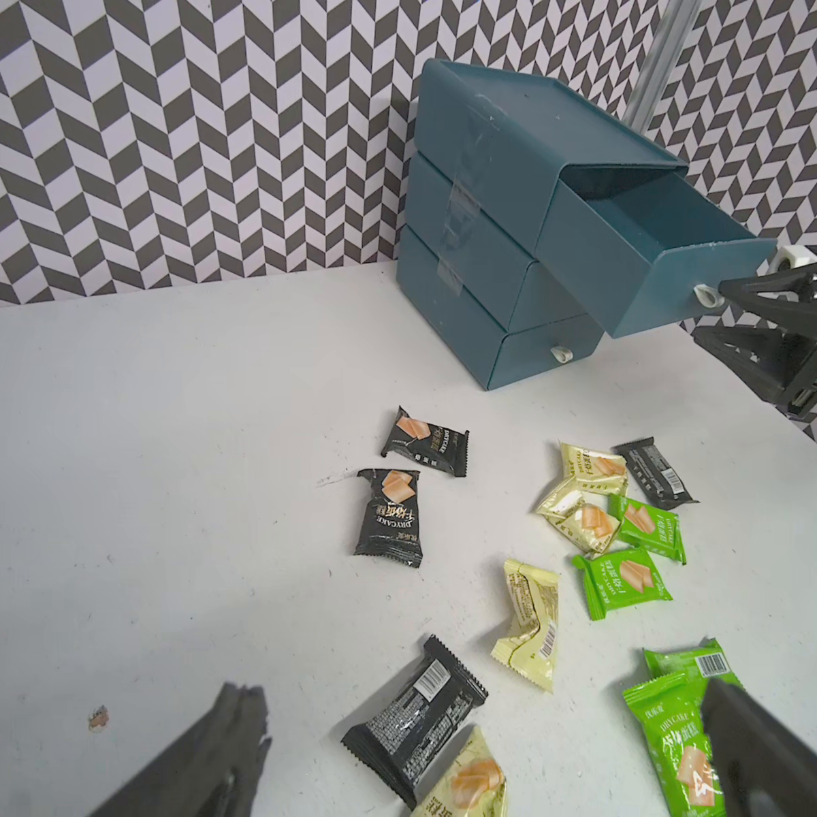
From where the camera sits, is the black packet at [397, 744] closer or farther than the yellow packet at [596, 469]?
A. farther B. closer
B
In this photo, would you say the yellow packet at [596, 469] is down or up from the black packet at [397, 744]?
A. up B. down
A
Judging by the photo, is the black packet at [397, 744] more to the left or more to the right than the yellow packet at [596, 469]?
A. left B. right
A
